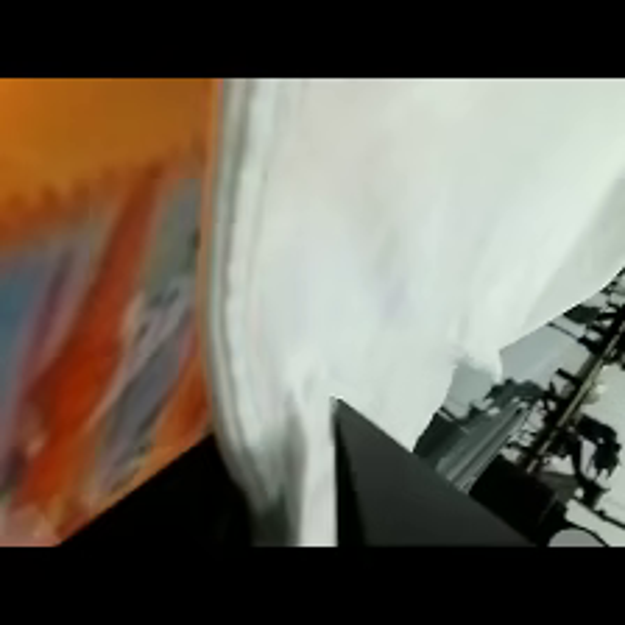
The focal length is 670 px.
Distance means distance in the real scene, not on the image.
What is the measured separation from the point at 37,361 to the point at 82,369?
0.014 m

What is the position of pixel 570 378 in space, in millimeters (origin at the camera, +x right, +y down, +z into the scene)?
(1315, 259, 3157)

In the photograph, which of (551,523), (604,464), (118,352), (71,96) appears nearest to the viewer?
(71,96)

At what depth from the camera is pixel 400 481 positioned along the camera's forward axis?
12.9cm

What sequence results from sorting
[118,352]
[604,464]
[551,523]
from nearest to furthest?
[118,352] < [551,523] < [604,464]

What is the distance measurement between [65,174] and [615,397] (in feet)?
11.444

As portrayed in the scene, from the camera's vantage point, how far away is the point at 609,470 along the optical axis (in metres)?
3.044

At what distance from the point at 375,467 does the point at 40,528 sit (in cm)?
9.8

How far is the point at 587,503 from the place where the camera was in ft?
9.839

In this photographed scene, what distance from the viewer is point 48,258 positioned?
0.428 feet

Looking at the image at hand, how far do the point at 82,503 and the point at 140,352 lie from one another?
5.1cm

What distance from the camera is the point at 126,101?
124 millimetres

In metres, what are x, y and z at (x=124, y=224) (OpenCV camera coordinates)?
(-0.035, -0.021, 0.141)

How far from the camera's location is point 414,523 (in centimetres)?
11.8

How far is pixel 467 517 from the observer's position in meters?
0.117

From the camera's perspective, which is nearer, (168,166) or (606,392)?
(168,166)

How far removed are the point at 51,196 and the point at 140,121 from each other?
2.3 centimetres

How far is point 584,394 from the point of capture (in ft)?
10.412

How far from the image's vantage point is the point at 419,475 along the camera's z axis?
0.429 ft

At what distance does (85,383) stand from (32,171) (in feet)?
0.198

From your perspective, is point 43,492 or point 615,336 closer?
point 43,492

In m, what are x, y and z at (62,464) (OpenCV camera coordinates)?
(-0.059, 0.036, 0.172)
